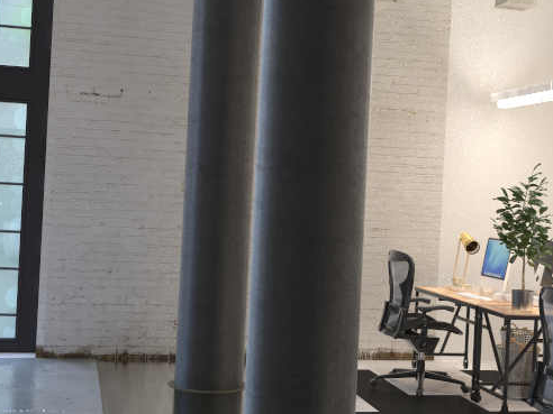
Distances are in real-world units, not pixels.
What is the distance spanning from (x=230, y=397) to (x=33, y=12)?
3894 mm

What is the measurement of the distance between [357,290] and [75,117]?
4714 mm

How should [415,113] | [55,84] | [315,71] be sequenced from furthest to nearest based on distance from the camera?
[415,113] → [55,84] → [315,71]

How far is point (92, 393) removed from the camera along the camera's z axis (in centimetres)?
728

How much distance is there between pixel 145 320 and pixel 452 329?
276cm

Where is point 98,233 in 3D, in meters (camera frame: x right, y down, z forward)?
(-1.54, 0.23, 8.73)

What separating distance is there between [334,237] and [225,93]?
3.22 meters

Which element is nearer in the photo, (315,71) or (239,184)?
(315,71)

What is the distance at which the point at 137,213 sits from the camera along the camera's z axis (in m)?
8.79

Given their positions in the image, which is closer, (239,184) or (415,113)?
(239,184)

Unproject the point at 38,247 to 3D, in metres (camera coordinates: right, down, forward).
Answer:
(-2.09, 0.35, 8.88)

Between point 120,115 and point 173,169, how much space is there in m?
0.66

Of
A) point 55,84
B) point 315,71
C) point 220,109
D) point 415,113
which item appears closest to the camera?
point 315,71

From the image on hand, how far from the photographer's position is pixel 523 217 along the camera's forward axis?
7.06m

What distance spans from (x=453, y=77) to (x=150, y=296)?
11.4 ft

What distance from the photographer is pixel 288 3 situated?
4496 mm

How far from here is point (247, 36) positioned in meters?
7.54

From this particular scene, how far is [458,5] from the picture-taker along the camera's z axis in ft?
30.6

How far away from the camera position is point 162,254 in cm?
884

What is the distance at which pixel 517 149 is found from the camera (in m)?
9.49

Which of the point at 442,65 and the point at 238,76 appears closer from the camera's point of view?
the point at 238,76

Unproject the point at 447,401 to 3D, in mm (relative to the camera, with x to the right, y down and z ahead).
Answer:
(1295, 1467, 7503)

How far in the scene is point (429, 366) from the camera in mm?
9037
